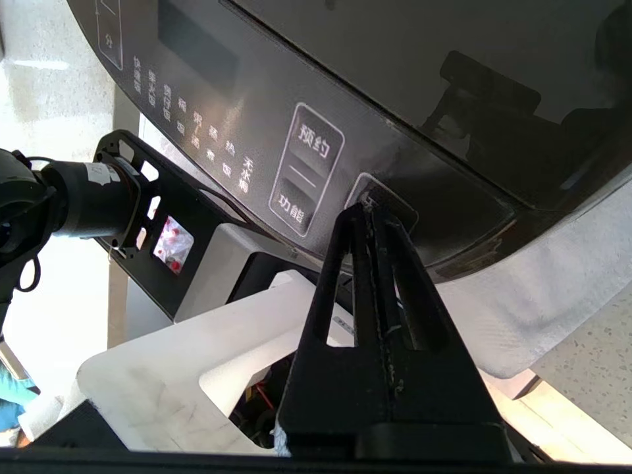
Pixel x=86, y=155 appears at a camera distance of 64.8 cm.
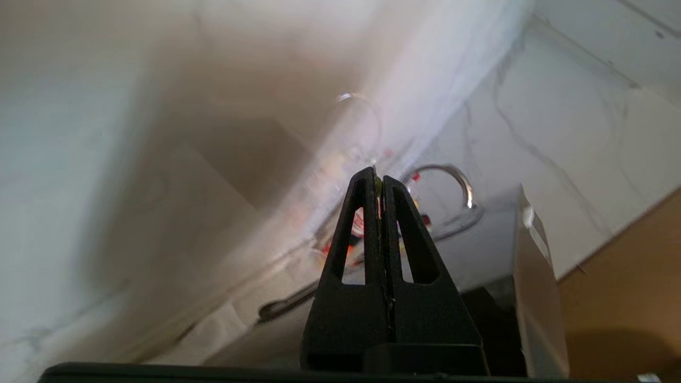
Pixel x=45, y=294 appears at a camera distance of 24.9 cm.
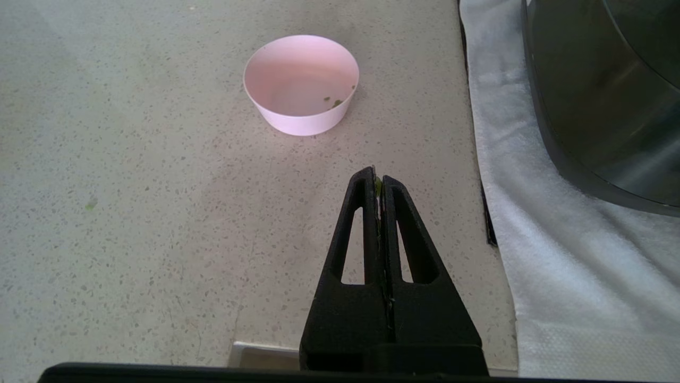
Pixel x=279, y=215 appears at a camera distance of 32.7 cm.
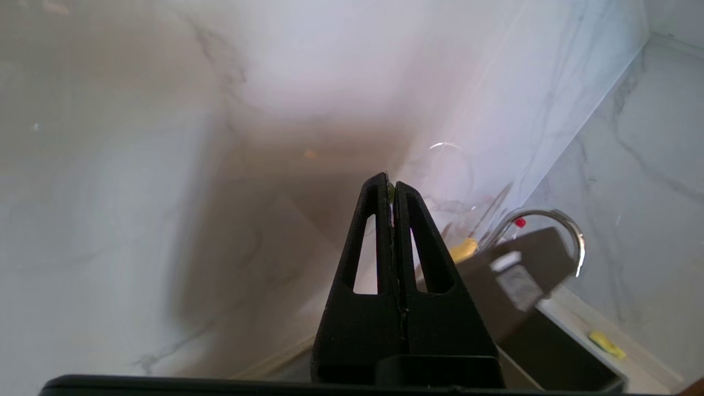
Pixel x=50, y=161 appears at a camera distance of 20.2 cm.
